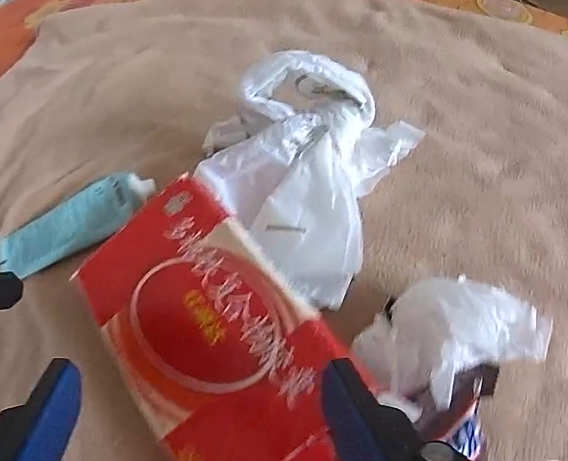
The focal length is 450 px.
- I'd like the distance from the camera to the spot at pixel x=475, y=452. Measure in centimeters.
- Its depth is about 13.3 centimetres.
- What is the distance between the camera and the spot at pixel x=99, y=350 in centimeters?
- Roughly 19.8 centimetres from the viewpoint.
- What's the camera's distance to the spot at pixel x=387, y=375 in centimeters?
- I'd estimate 15.8 centimetres.
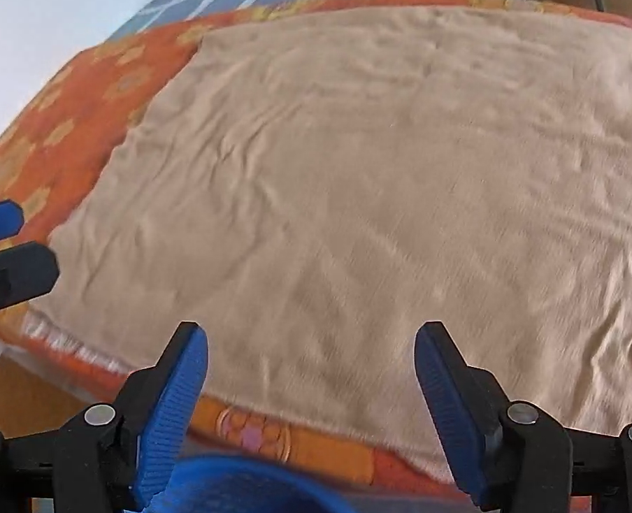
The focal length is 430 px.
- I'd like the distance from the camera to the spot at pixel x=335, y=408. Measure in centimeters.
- Its depth is about 25.6 centimetres.
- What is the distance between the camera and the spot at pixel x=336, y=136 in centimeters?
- Roughly 38.5 centimetres from the viewpoint.
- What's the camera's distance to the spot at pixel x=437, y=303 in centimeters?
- I'd estimate 27.2 centimetres.
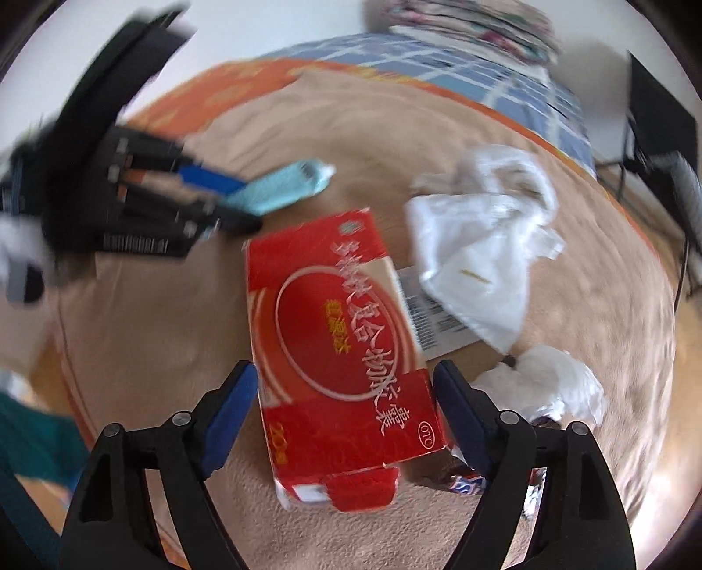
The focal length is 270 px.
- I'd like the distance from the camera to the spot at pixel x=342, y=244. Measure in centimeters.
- Its depth is about 13.9 centimetres.
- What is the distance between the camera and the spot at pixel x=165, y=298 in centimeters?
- Roughly 16.3 centimetres from the viewpoint.
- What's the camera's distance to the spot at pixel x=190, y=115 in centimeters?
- I'd estimate 33.7 centimetres.
